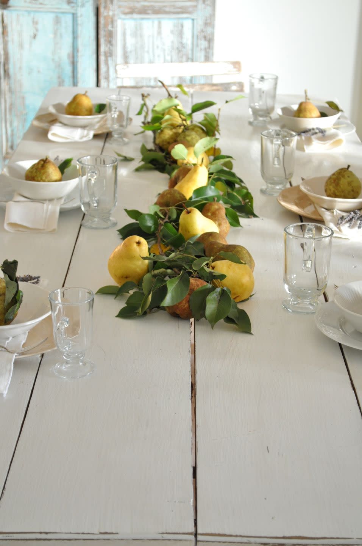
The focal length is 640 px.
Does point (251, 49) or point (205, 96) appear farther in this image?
point (251, 49)

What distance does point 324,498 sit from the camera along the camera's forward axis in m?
0.64

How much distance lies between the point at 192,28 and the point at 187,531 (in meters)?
3.10

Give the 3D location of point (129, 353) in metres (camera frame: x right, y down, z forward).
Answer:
(-0.07, 0.11, 0.88)

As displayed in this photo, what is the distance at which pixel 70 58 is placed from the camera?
10.8 ft

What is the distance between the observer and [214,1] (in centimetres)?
326

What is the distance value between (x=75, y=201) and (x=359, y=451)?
34.8 inches

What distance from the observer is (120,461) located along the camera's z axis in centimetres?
69

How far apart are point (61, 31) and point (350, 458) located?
3.01 metres

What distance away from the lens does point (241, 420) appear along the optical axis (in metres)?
0.75

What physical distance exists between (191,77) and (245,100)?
1.24 m

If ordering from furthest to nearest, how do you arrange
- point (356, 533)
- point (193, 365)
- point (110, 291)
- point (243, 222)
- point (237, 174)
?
point (237, 174) → point (243, 222) → point (110, 291) → point (193, 365) → point (356, 533)

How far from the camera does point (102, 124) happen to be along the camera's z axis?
6.42 feet

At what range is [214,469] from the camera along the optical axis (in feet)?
2.23

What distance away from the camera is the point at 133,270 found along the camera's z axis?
1.01 m

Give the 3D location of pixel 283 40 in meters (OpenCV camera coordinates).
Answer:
(0.56, -1.28, 3.50)

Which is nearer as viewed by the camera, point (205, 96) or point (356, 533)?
point (356, 533)

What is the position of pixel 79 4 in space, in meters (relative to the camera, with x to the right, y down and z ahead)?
(-0.51, -1.34, 3.18)

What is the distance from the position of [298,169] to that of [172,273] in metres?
0.82

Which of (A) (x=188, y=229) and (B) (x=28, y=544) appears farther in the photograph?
(A) (x=188, y=229)

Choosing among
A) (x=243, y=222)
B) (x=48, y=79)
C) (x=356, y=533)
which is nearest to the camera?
(x=356, y=533)

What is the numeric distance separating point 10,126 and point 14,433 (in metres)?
2.92

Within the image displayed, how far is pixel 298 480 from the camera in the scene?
2.19 feet
